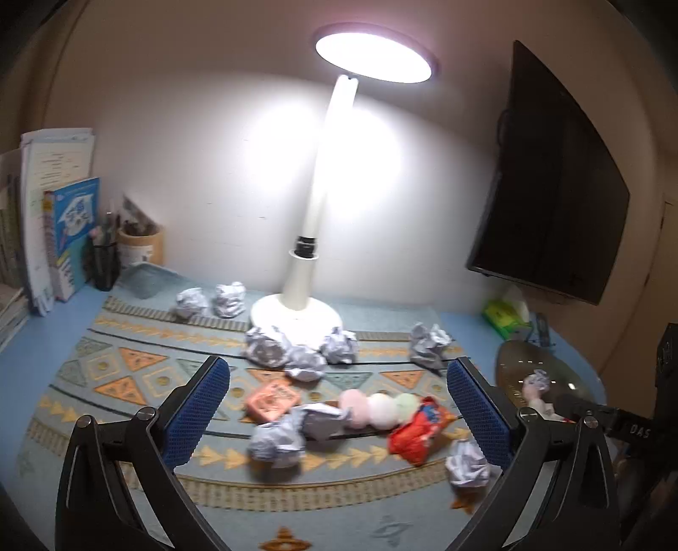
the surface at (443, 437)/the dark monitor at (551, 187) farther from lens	dark monitor at (551, 187)
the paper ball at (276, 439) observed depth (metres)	0.19
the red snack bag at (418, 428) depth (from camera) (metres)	0.26
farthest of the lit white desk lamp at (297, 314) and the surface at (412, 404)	lit white desk lamp at (297, 314)
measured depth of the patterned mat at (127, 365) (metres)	0.25
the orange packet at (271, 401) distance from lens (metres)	0.27
